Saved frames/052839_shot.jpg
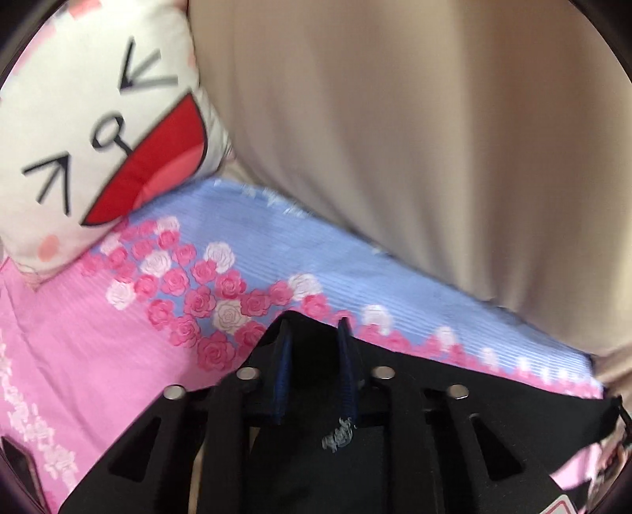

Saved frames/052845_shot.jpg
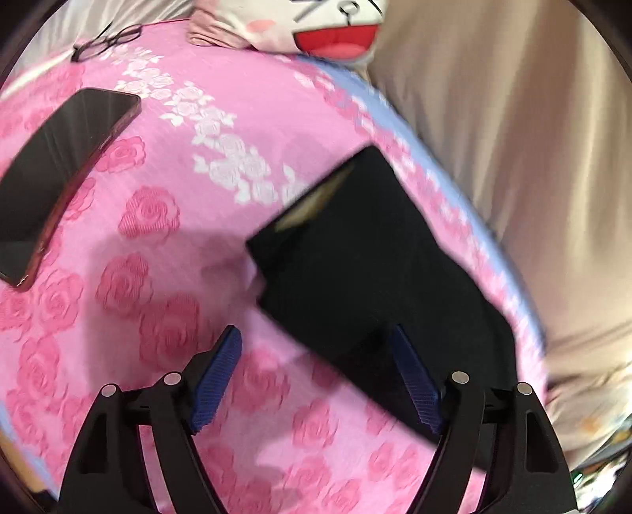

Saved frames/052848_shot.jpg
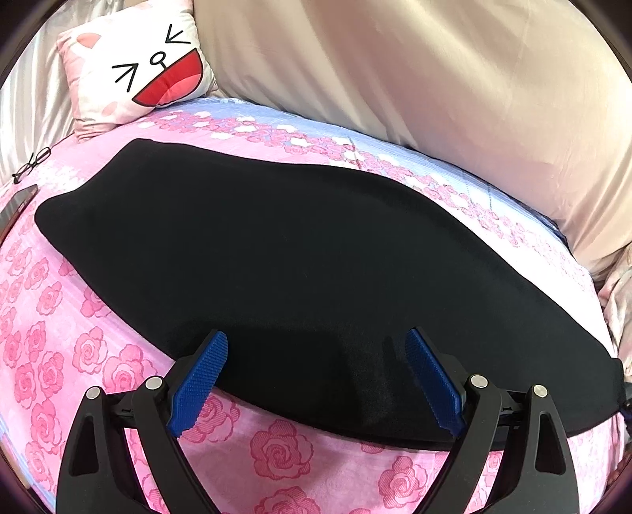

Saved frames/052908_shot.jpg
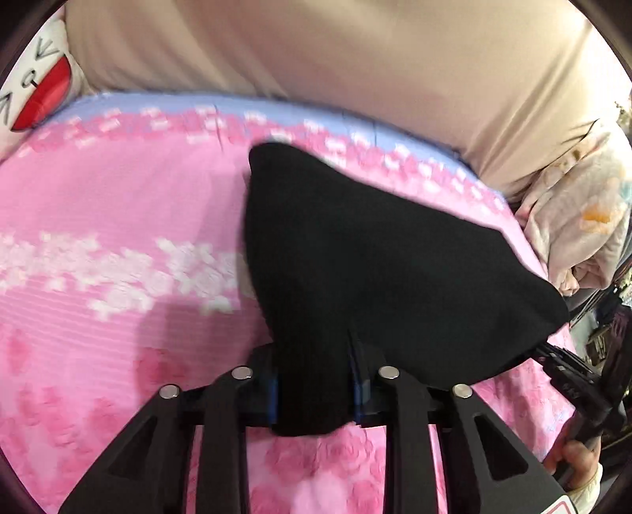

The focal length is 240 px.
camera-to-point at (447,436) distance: 55 mm
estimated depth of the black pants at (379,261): 183 mm
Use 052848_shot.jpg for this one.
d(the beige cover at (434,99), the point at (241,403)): 469 mm
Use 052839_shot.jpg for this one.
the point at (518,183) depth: 156 mm
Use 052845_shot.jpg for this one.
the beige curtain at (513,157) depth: 326 mm
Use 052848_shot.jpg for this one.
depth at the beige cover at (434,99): 312 mm
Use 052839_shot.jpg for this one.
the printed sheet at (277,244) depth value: 299 mm
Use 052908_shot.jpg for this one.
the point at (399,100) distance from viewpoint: 362 mm
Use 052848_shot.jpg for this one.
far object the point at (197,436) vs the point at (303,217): the point at (303,217)
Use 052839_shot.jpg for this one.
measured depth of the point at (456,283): 317 mm
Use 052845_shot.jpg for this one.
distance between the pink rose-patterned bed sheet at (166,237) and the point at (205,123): 109 mm
